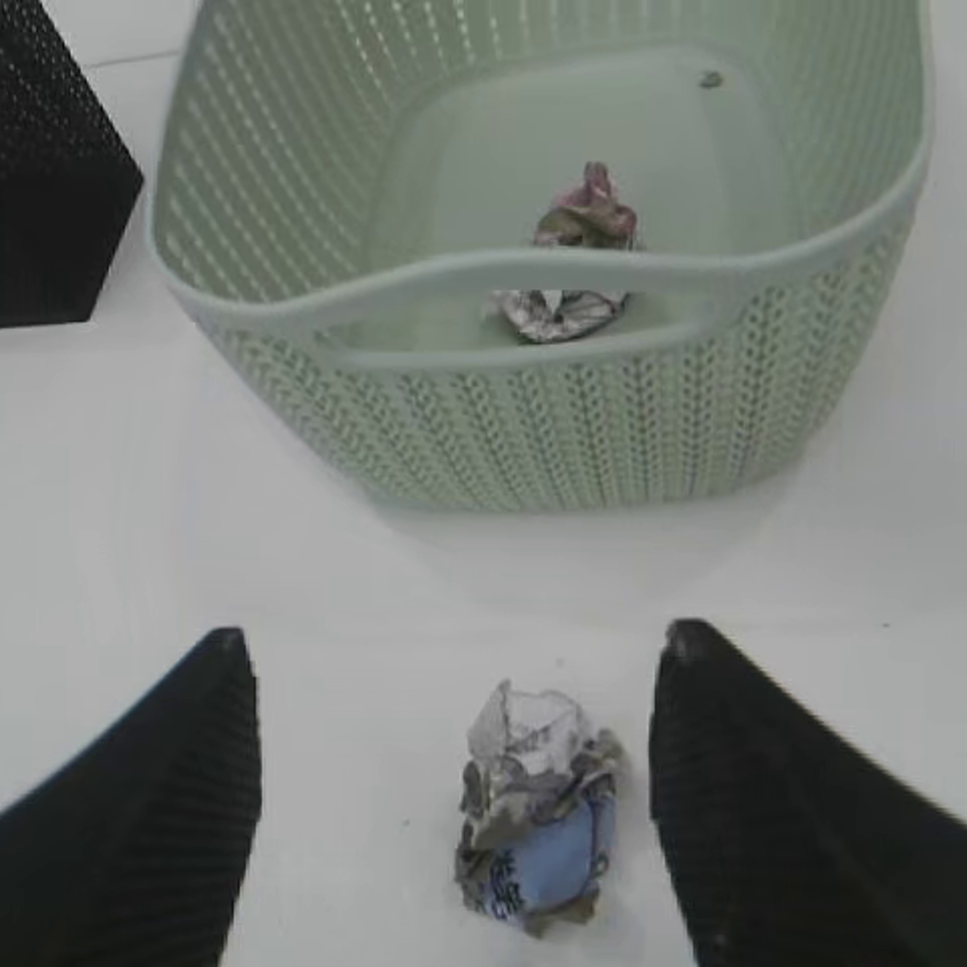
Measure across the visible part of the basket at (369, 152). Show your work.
True size ≈ 13.8 cm
Opposite edges: (156, 255), (901, 255)
Apparent size = 901 - 156 = 745 px
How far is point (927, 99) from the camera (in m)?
0.166
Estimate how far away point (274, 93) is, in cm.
27.0
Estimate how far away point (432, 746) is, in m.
0.220
